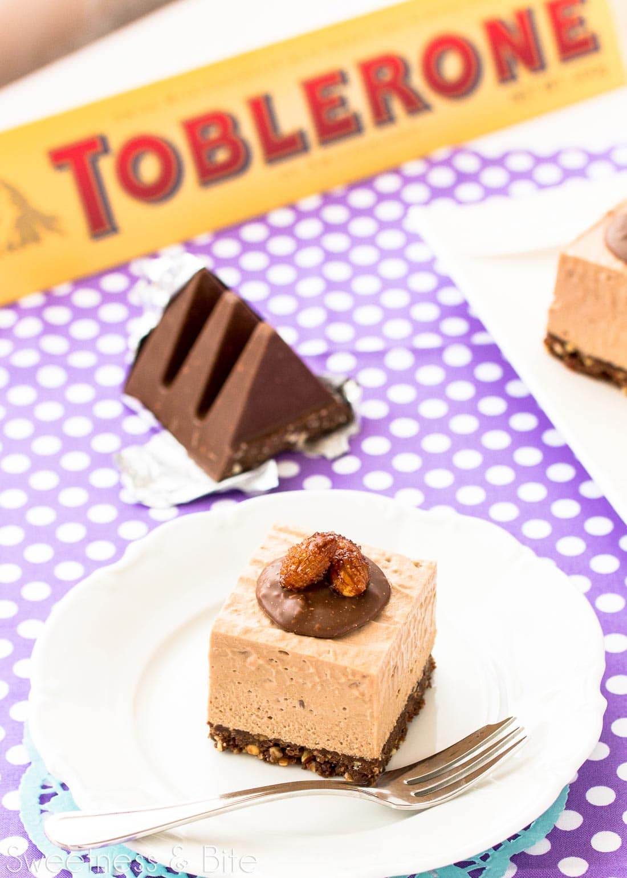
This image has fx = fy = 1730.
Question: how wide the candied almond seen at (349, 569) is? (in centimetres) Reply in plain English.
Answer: Somewhere near 1.1 cm.

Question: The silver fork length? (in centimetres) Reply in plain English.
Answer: Around 13.3 cm long.

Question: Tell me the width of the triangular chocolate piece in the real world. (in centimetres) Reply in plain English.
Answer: That'd be about 5.2 cm.

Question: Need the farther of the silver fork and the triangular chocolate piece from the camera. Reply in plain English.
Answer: I think the triangular chocolate piece.

